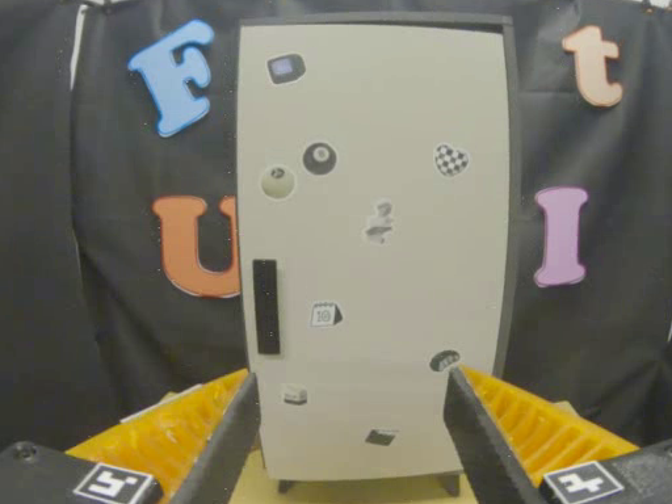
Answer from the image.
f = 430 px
Farther one, the spot at 616,251 or the dark vertical handle? If it isn't there, say null. spot at 616,251
